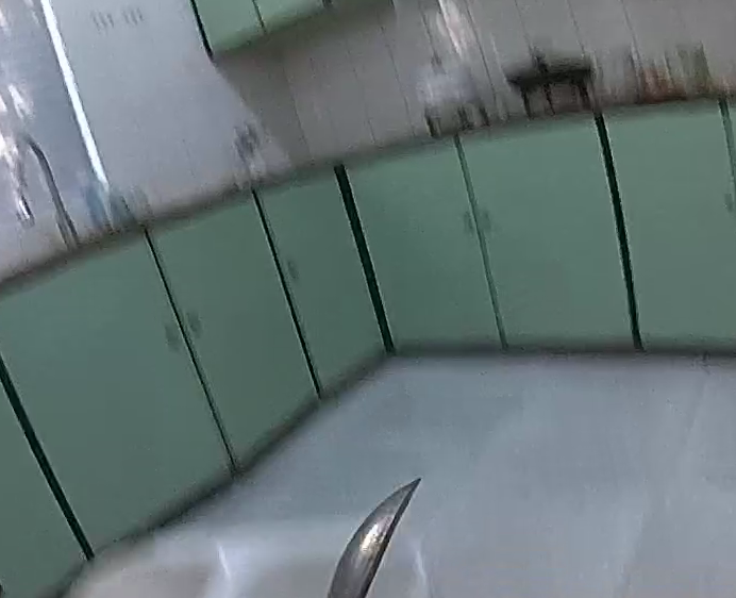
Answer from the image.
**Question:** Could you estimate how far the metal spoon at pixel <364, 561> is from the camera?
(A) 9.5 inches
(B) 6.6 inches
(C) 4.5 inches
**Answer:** C

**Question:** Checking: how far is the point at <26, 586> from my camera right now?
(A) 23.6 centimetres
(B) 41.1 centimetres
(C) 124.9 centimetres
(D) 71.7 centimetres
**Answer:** C

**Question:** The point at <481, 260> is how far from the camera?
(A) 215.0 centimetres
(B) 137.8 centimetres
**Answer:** A

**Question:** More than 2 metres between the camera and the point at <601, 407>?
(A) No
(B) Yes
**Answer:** A

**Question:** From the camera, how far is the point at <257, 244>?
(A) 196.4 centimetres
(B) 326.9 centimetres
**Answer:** A

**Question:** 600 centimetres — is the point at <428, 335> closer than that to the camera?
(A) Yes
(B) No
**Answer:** A

